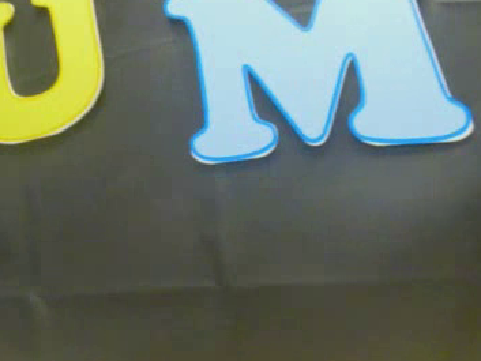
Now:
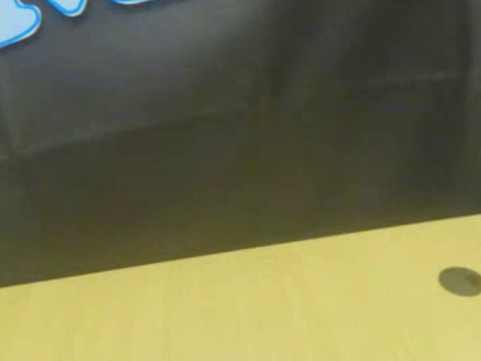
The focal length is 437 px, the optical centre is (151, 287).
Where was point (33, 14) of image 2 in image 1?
[269, 132]
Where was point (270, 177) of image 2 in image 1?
[469, 342]
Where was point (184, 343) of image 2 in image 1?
out of view
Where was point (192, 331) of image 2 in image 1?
out of view
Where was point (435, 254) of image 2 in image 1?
out of view
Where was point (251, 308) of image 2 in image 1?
out of view
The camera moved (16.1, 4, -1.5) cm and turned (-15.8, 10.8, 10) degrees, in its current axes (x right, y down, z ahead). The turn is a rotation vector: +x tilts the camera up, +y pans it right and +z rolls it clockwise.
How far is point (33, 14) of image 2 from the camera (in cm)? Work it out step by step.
In image 1: (269, 132)
Lens distortion: too large to triangulate
Depth: about 45.2 cm
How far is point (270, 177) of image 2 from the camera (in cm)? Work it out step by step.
In image 1: (469, 342)
Lens distortion: too large to triangulate
Depth: about 52.9 cm
